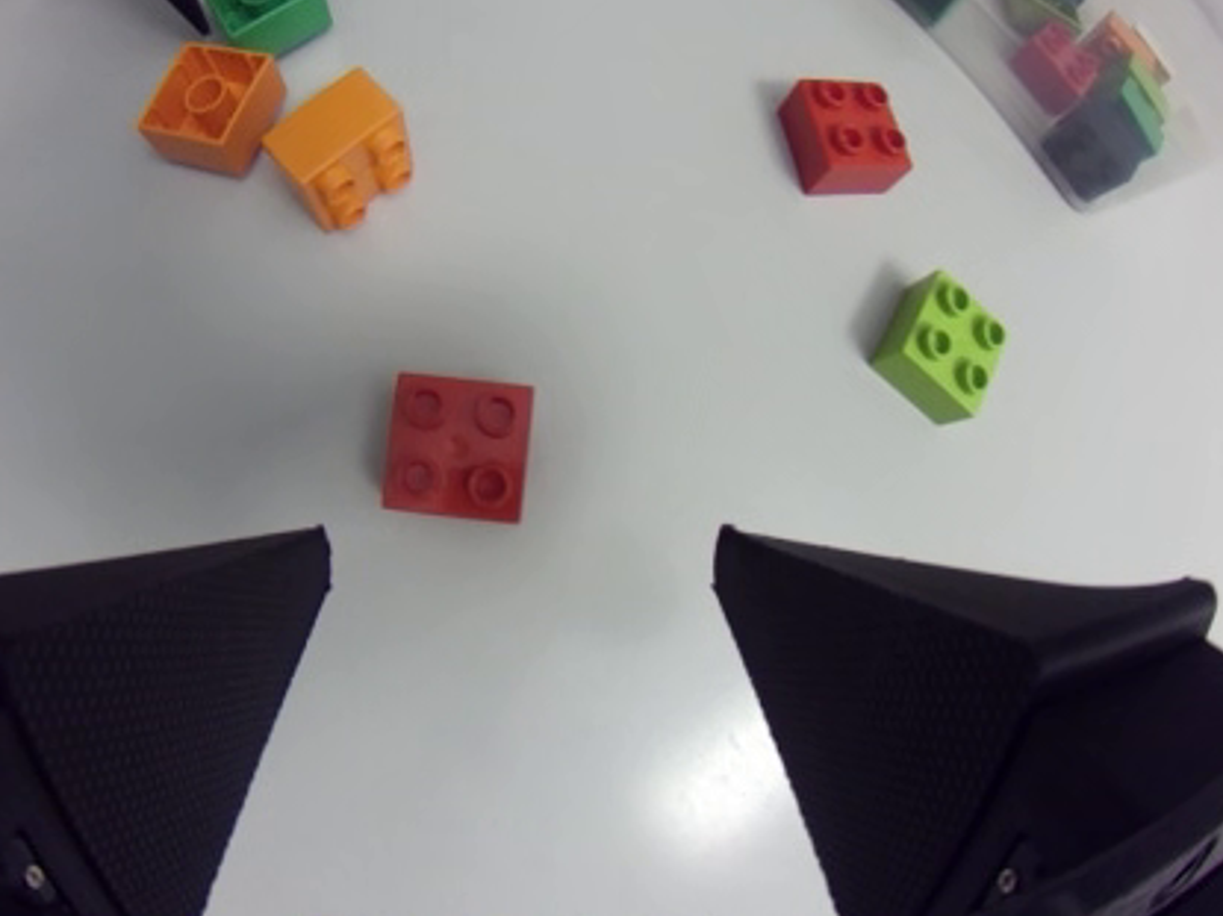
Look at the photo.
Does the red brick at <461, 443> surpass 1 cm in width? Yes
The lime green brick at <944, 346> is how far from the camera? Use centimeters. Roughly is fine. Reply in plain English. From where the picture was taken, the lime green brick at <944, 346> is about 16 cm away.
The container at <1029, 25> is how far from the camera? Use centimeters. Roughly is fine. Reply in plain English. Looking through the camera, the container at <1029, 25> is about 16 cm away.
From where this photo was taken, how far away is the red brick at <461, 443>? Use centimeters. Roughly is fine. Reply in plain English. Measured from the camera, the red brick at <461, 443> is 15 cm away.
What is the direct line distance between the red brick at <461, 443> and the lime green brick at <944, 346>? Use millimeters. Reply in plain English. The Euclidean distance from the red brick at <461, 443> to the lime green brick at <944, 346> measures 132 mm.
